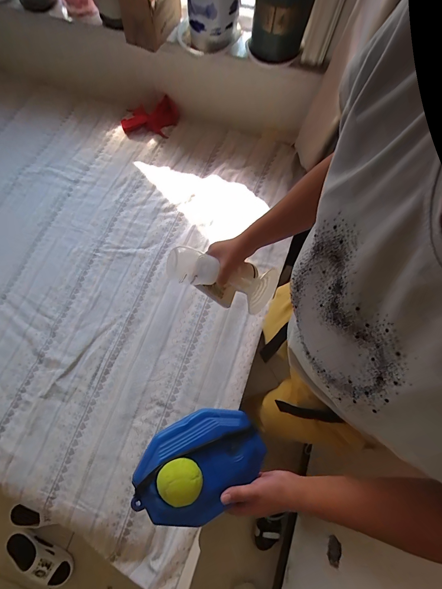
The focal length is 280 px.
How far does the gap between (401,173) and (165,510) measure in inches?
17.65

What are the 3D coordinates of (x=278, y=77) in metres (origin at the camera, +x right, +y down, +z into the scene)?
(0.202, -0.831, 1.346)

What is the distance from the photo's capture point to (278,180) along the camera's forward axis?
1.20m

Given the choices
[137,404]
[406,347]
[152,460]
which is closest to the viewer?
[406,347]

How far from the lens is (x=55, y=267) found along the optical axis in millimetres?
959

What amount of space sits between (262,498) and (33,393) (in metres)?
0.74

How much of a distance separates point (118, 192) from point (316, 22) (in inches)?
31.19

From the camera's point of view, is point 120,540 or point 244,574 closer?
point 120,540

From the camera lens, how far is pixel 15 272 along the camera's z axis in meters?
0.94

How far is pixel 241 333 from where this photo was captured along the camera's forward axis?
2.920 ft

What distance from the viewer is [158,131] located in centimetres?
130.9

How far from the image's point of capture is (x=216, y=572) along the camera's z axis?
0.89 meters

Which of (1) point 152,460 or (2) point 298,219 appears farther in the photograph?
(2) point 298,219

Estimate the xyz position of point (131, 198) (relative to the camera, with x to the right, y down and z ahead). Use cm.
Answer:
(-35.9, -34.7, 113.2)

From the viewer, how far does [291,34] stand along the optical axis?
1.05 meters

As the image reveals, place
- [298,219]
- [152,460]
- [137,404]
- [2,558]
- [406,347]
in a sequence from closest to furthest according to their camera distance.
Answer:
[406,347] → [152,460] → [298,219] → [137,404] → [2,558]

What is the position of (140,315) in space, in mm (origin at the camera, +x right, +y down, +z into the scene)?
(-271, 82, 897)

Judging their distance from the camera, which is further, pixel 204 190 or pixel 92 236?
pixel 204 190

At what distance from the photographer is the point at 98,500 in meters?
0.62

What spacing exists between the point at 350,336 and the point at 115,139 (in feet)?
4.37

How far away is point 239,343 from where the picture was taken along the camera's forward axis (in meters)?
0.88

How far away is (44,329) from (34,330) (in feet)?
0.11

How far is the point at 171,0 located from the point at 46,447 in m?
1.46
